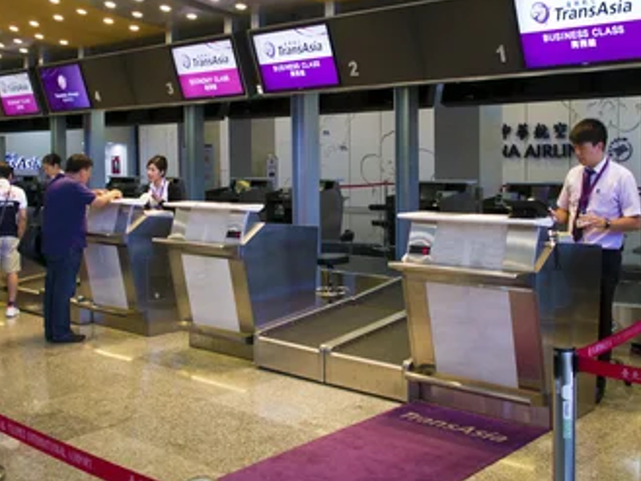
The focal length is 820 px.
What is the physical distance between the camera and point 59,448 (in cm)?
241

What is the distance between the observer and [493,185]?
13.2 metres

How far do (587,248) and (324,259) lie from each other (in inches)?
133

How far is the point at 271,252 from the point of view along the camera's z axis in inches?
268

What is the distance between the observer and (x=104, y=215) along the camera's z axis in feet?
25.7

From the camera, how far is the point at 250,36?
800cm

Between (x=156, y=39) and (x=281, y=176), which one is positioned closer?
(x=156, y=39)

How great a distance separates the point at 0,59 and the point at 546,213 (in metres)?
9.03

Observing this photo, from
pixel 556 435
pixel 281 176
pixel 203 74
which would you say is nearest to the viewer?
pixel 556 435

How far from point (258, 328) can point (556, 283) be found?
2.65 metres

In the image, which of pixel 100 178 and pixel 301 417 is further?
pixel 100 178

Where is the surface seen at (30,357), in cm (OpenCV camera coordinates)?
(-241, 96, 691)

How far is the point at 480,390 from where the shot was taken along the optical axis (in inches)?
202

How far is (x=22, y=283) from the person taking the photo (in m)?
10.2

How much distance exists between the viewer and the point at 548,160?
1664 centimetres

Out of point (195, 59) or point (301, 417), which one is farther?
point (195, 59)

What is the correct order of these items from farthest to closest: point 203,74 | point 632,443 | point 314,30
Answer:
point 203,74 > point 314,30 > point 632,443

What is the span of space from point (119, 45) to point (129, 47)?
8.5 inches

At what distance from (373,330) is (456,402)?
133cm

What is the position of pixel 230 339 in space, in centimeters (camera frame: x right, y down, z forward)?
(-74, 81, 682)

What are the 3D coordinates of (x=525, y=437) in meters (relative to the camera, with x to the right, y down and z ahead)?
(1.18, 1.13, 4.76)

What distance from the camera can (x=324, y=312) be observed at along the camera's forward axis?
23.3 feet

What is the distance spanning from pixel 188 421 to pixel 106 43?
714cm
